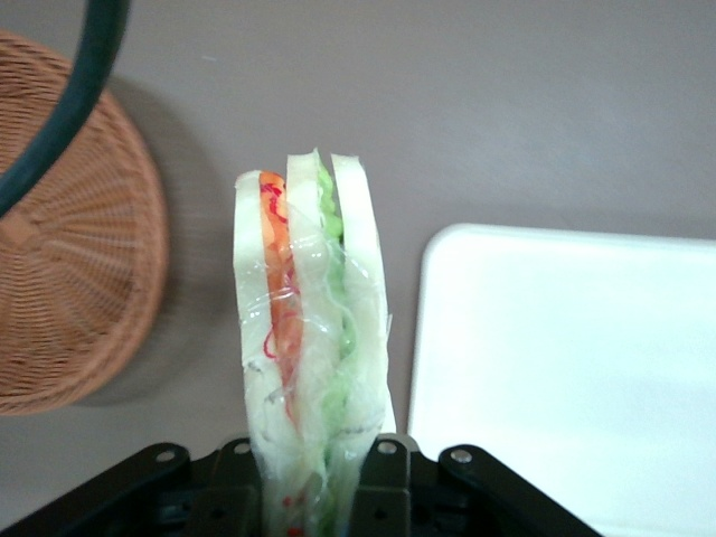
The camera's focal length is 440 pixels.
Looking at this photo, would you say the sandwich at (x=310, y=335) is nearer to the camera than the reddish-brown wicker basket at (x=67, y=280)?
yes
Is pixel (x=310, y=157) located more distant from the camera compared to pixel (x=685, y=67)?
no
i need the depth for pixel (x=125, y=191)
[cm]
35.3 cm from the camera.
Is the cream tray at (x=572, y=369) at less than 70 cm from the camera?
yes
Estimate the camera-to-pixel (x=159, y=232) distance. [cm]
31.1 cm from the camera.
